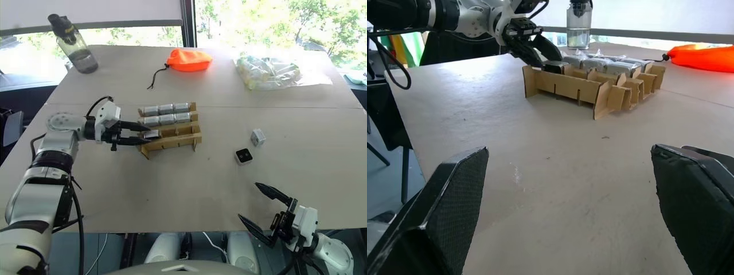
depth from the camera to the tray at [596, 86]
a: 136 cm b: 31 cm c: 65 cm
b
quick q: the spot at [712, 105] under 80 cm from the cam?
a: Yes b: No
a
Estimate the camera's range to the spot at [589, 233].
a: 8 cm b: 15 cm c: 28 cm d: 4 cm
b
